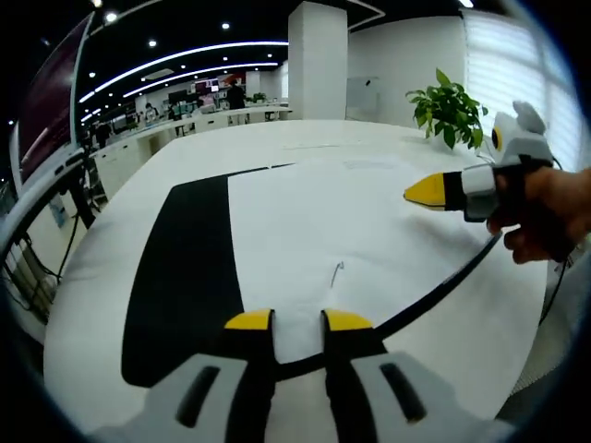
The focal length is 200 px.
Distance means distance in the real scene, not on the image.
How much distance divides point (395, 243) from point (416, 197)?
0.165 feet

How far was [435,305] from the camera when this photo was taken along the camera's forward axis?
11.7 centimetres

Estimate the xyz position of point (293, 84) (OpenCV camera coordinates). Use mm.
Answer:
(-69, -2096, 2447)

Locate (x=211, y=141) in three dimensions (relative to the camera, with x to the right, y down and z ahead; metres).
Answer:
(-0.306, -0.281, 0.597)

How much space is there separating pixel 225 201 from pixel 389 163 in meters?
0.31

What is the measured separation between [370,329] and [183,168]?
1.490ft

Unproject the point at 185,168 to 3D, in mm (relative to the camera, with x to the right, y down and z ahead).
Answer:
(-255, -119, 377)

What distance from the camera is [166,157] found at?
1.607ft

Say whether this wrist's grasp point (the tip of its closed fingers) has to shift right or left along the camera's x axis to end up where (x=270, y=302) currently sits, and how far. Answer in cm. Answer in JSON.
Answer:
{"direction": "left", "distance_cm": 2.3}

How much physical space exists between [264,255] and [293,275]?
0.03 meters

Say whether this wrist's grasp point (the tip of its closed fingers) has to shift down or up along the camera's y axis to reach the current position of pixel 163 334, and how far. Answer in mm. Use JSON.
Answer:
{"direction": "down", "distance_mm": 24}

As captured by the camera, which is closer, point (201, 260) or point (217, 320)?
point (217, 320)

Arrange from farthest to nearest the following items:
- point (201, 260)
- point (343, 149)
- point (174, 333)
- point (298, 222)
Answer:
point (343, 149) → point (298, 222) → point (201, 260) → point (174, 333)

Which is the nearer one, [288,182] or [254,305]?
[254,305]

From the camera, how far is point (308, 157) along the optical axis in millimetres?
397

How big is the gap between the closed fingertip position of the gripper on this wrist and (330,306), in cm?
2.0

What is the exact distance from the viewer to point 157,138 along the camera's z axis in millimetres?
2237

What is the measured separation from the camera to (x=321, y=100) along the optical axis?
2433mm

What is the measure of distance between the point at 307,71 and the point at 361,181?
8.892 feet

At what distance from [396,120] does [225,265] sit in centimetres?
319.8

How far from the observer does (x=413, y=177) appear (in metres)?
0.30

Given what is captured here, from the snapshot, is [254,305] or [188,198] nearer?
[254,305]

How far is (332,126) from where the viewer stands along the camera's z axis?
30.90 inches

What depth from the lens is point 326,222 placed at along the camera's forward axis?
198 millimetres

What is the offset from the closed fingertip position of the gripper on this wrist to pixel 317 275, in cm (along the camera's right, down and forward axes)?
(1.2, -1.7, 3.0)

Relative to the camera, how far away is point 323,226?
0.637ft

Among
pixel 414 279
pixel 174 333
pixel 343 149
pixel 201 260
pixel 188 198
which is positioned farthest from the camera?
pixel 343 149
